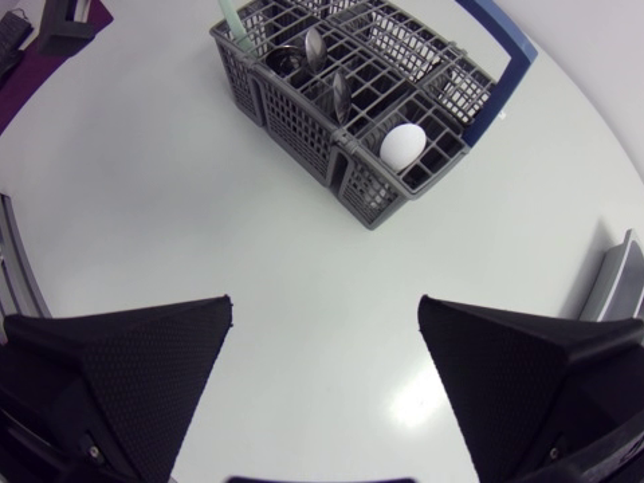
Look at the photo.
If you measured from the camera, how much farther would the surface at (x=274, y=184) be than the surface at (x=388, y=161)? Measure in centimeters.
Roughly 12.1 cm
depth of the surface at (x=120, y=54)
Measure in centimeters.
Roughly 32.4 cm
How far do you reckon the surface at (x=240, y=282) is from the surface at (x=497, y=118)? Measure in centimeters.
Roughly 37.5 cm
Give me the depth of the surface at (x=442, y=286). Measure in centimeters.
Roughly 29.3 cm
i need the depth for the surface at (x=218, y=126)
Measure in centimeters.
Roughly 30.9 cm
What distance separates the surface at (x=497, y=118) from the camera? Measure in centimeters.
Roughly 33.6 cm
